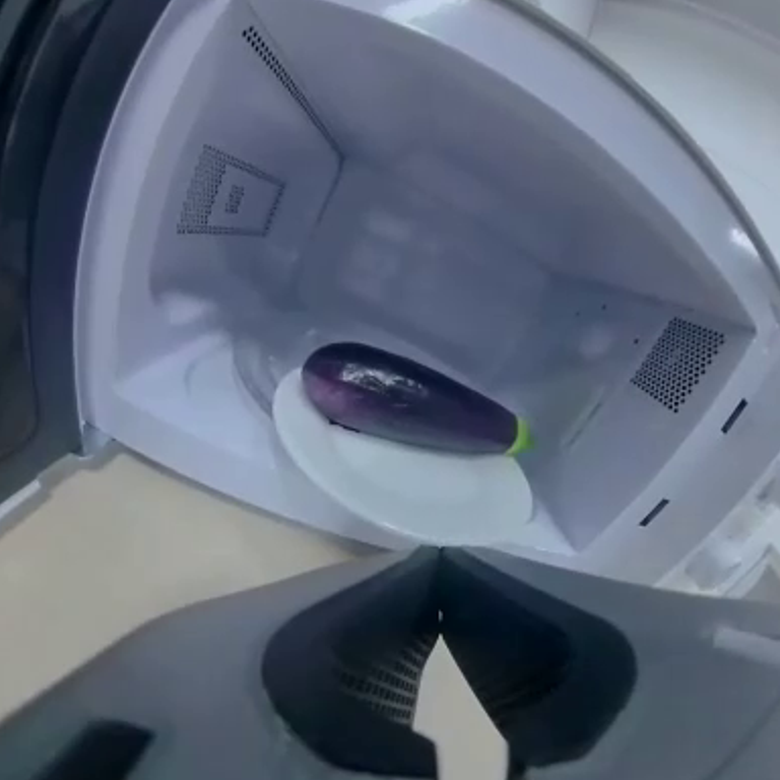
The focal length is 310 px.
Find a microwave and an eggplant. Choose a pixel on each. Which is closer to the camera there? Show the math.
Microwave: pixel (397, 191), depth ≈ 29.0 cm
Eggplant: pixel (405, 399), depth ≈ 14.5 cm
Comparison: 14.5 < 29.0
Closer to the camera: eggplant
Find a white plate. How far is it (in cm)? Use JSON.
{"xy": [368, 492], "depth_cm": 13.4}
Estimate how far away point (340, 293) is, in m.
0.335
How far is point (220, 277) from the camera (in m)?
0.198
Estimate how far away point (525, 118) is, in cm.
9.0
